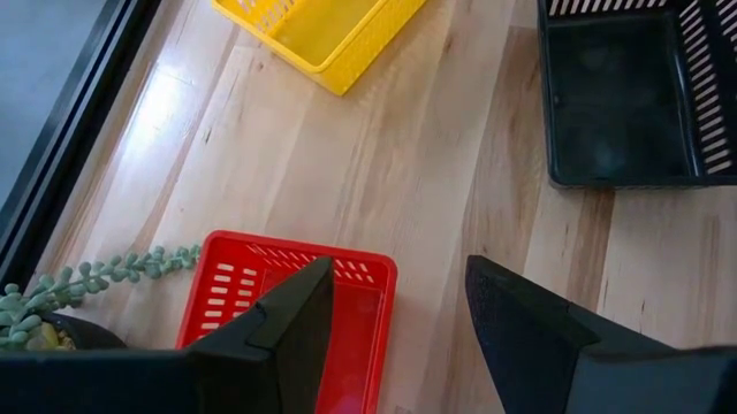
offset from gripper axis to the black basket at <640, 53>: right by 6.9 in, up by 2.8 in
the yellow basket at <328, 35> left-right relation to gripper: left
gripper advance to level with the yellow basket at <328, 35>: 9.6 in
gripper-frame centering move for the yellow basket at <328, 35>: left by 1.8 in, up by 3.4 in
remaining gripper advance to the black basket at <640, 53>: 7.2 in
